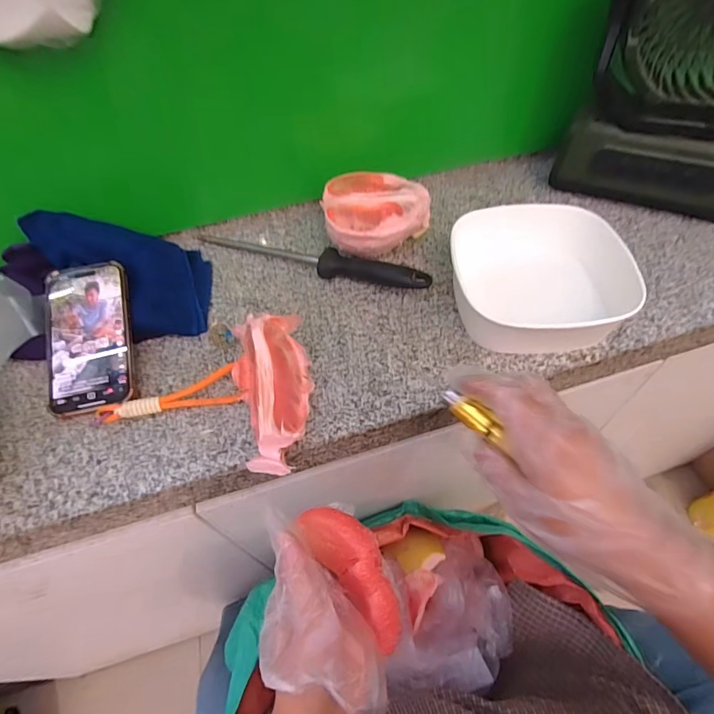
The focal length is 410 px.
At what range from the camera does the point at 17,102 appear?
58.0 centimetres

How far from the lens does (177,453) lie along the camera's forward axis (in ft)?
1.164

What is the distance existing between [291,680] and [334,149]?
3.016 feet

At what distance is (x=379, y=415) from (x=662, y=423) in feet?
3.521

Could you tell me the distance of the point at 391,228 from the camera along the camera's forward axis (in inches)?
16.96

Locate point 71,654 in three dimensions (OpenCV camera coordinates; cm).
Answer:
(-61.0, 63.4, 88.3)

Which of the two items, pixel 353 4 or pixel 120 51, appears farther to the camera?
pixel 353 4

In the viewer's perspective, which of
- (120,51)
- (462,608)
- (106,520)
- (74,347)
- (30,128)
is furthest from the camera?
(120,51)

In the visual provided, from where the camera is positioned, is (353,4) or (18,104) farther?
(353,4)

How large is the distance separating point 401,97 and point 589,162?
520 millimetres

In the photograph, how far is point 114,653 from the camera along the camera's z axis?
0.943m

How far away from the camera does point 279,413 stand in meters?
0.325

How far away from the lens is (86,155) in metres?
0.668

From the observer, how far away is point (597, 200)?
1.714 ft

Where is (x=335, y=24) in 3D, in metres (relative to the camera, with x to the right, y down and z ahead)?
(-0.043, -0.673, 0.838)

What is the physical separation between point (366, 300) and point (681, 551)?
32.3 centimetres

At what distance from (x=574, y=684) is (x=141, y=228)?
3.049 feet

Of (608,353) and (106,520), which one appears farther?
(608,353)

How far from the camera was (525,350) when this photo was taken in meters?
0.397

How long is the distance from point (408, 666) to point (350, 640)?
0.313 meters

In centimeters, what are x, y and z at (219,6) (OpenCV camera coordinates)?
(-26.2, -66.8, 78.7)

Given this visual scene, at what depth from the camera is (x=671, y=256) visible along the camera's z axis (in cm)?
46.2

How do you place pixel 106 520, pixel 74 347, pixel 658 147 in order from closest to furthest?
pixel 106 520 < pixel 74 347 < pixel 658 147
